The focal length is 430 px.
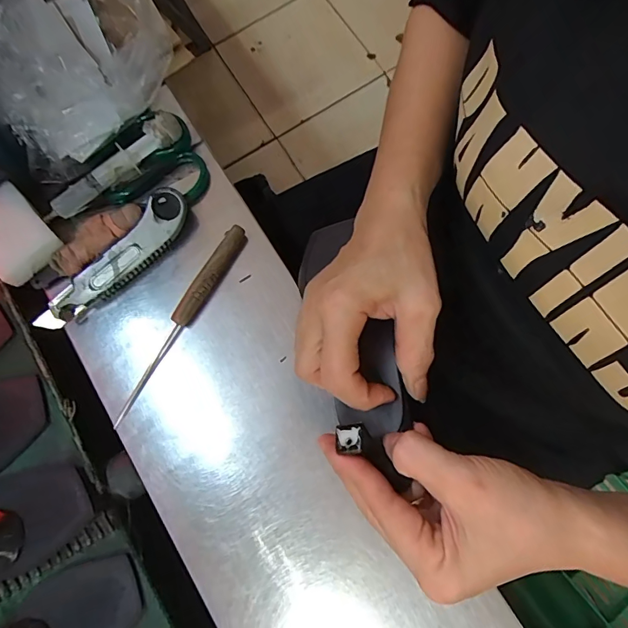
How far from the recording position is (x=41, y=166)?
374 millimetres

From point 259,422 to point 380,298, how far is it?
171mm

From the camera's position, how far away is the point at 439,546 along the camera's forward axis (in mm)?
212

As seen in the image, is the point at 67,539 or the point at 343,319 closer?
the point at 343,319

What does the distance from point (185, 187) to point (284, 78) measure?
1263 millimetres

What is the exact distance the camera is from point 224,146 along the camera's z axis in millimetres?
1286

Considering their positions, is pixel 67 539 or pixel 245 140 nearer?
pixel 67 539

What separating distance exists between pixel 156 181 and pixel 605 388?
0.391 metres

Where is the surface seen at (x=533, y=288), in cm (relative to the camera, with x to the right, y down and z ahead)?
(12.0, -1.4, 23.5)

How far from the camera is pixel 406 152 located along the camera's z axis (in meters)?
0.286

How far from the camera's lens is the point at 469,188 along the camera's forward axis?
0.252 metres

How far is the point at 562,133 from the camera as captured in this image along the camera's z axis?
0.199 m

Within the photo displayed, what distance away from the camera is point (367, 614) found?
32.4cm

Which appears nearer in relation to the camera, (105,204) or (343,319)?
(343,319)

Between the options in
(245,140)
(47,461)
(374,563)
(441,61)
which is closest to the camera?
(441,61)

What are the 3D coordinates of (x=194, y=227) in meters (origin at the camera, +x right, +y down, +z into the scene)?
(-0.113, -0.081, 0.404)

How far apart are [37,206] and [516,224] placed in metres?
0.389

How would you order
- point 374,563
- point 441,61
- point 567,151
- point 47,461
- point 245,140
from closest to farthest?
point 567,151
point 441,61
point 374,563
point 47,461
point 245,140

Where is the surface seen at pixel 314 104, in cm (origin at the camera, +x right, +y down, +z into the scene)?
(0.3, -68.2, 139.0)

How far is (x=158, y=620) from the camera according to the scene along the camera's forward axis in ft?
1.136

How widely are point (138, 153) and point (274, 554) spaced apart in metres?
0.365

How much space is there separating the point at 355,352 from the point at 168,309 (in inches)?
8.34

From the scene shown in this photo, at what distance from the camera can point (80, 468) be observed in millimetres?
370
